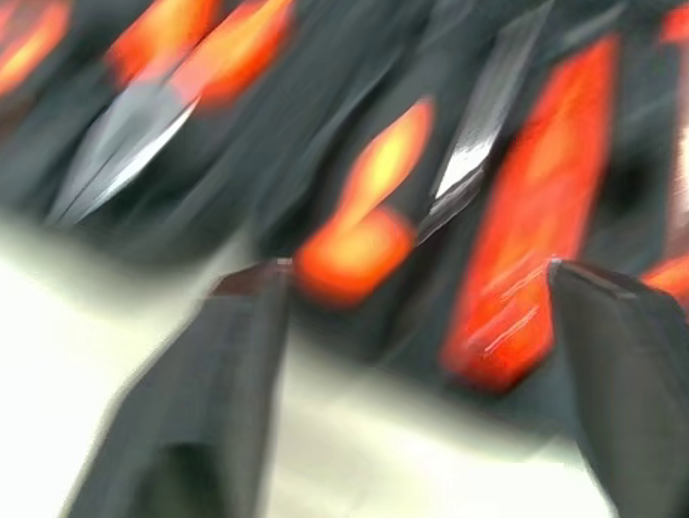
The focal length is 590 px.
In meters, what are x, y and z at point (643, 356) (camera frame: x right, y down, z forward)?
(0.036, 0.012, 0.069)

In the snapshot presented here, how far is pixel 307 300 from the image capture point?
0.14m

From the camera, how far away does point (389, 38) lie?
17.9 centimetres

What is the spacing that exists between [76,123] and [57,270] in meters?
0.04

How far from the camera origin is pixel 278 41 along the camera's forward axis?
174mm

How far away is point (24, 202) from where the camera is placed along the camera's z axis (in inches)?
5.79

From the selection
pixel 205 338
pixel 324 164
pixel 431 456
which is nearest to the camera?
pixel 205 338

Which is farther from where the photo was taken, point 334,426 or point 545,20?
point 545,20

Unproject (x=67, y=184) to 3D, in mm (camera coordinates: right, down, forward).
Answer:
(-69, -19, 149)

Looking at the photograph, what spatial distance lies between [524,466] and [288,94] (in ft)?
0.36

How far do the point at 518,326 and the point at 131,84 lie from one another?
4.91 inches

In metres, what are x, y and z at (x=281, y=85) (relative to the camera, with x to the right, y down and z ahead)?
(-0.018, -0.048, 0.164)

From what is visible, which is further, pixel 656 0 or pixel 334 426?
pixel 656 0

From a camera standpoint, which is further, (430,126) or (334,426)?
(430,126)

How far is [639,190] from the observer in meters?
0.15

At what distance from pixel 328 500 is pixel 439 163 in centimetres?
8.8

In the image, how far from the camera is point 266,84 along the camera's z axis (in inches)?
6.48

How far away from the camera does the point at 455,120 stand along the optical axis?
0.17 metres

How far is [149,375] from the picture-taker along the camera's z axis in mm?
69

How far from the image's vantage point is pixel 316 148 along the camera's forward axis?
154 millimetres

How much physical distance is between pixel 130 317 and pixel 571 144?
0.405 feet

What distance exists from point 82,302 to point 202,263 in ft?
0.10

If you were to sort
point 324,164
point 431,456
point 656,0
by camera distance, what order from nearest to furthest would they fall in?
point 431,456, point 324,164, point 656,0
